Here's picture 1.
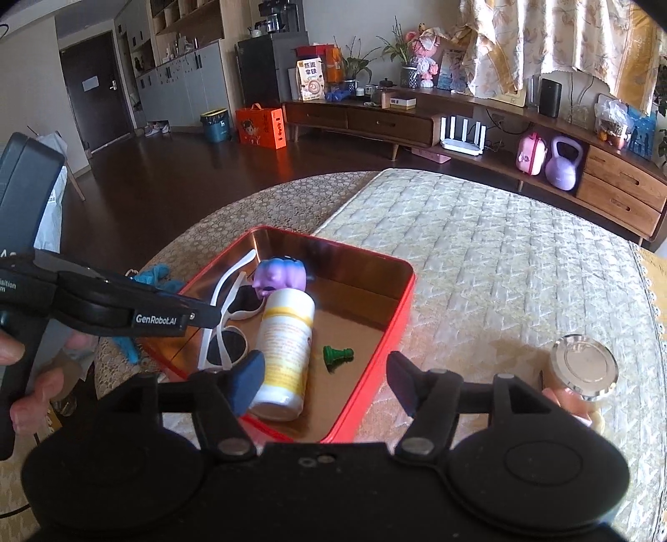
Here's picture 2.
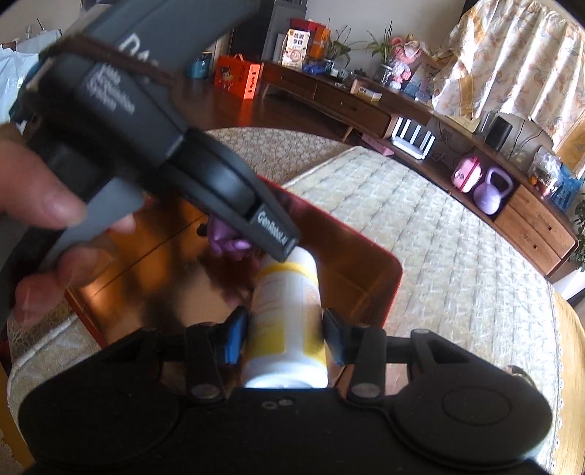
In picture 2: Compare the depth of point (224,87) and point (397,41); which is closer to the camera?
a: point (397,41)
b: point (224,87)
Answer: a
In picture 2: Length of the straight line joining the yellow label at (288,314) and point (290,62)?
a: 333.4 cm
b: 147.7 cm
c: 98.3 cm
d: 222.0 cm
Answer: d
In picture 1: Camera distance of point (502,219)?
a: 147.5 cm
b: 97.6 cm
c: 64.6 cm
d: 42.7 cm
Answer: d
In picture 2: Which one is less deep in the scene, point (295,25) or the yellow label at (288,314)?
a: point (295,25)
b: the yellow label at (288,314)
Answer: b
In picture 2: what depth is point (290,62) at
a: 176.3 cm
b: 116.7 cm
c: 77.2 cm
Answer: a
